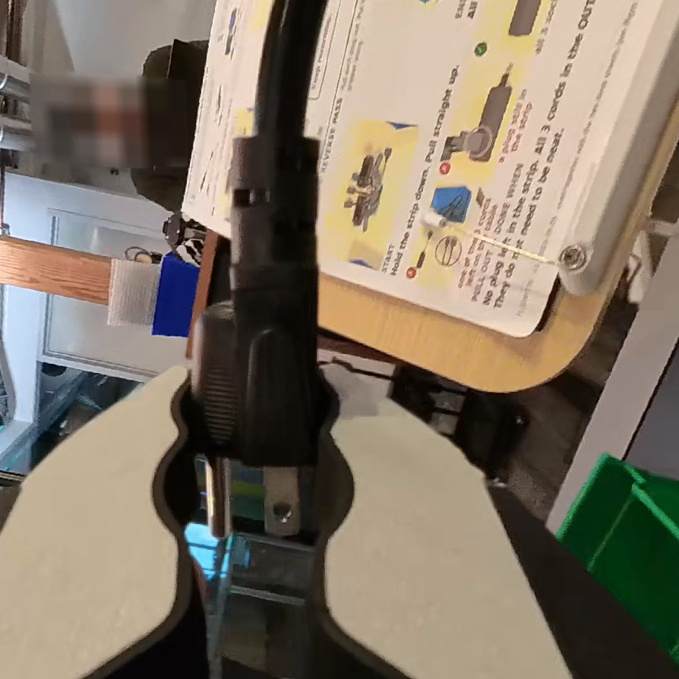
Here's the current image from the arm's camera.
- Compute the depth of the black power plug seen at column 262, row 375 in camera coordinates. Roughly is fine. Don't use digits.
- ten centimetres
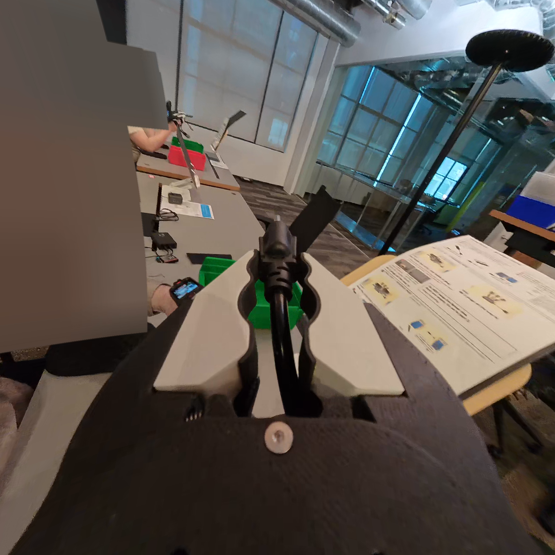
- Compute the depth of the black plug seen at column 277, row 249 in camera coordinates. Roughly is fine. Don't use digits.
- thirteen centimetres
